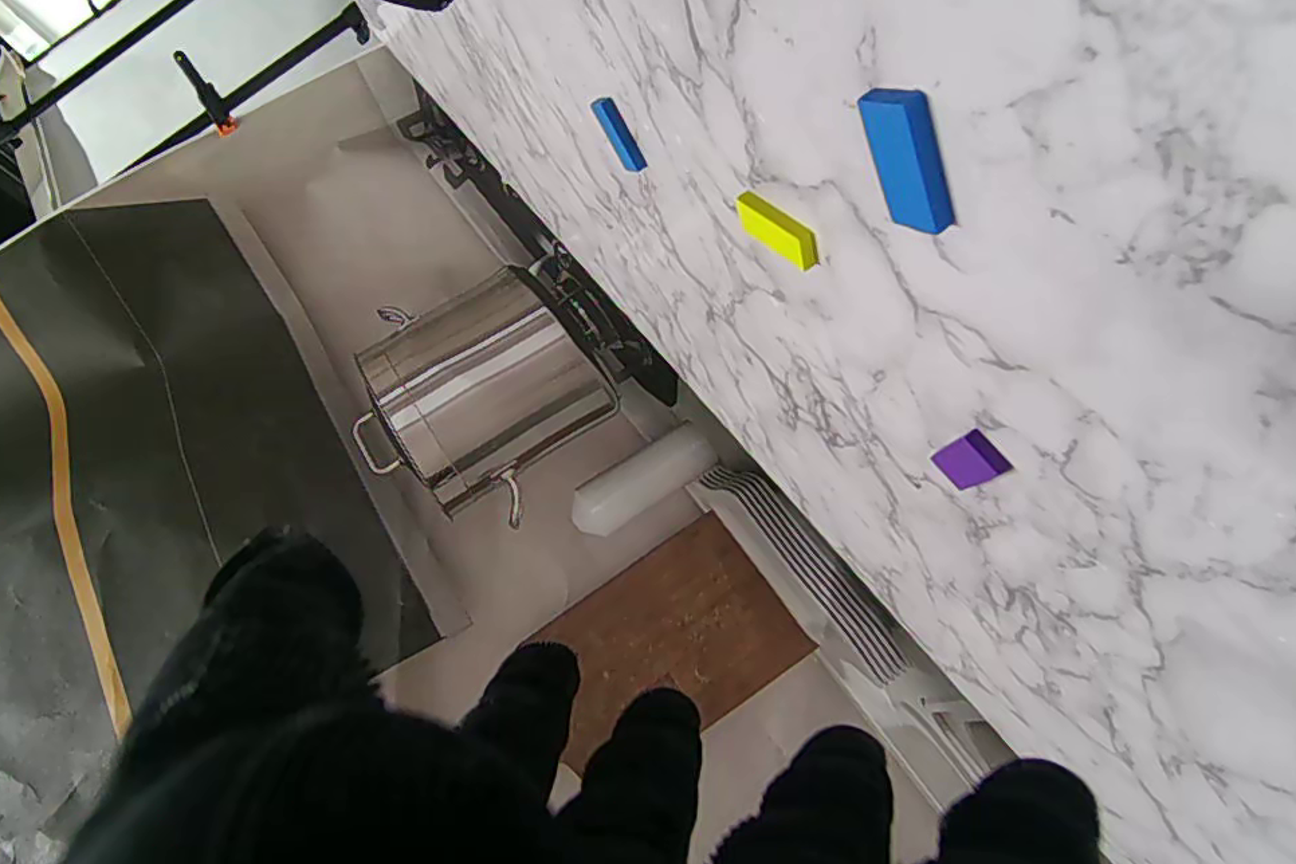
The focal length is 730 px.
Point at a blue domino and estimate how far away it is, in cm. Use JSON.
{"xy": [894, 108], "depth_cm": 20.1}
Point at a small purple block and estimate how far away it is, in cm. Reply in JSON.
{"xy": [972, 463], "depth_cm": 30.5}
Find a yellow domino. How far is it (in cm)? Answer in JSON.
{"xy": [774, 228], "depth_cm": 31.8}
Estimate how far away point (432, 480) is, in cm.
81.5
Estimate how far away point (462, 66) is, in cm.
68.4
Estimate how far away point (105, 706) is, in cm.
75.7
